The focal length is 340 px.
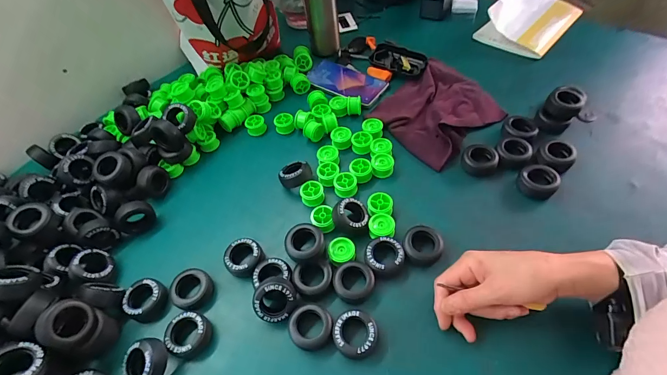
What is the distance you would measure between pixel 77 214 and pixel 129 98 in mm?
244

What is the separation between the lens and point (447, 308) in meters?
0.36

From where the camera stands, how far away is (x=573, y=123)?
20.22 inches

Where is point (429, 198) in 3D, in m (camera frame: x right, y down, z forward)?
(0.137, 0.015, 0.481)

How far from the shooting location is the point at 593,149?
49.2 centimetres

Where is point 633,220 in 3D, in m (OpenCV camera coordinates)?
(0.382, 0.042, 0.428)

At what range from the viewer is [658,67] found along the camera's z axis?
59.5 cm

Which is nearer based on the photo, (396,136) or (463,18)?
(396,136)

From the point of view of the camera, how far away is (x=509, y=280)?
1.075 ft

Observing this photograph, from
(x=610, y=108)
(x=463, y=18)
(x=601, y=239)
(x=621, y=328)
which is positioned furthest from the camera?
(x=463, y=18)

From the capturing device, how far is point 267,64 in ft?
2.04

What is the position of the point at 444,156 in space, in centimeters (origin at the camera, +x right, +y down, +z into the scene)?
(17.0, -4.7, 51.5)

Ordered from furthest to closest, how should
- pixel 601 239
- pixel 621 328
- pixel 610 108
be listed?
1. pixel 610 108
2. pixel 601 239
3. pixel 621 328

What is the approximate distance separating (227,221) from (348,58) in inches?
15.22

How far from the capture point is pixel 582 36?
2.183 feet

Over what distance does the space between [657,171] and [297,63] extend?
594 millimetres

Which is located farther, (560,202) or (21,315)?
(560,202)

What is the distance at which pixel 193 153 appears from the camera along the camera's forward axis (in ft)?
1.84

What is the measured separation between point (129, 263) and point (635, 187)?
2.296 ft

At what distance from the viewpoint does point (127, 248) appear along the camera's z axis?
476mm

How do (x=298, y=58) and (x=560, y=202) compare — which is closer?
(x=560, y=202)

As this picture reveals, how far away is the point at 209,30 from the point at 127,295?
0.41m

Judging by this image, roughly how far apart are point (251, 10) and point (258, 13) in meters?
0.01
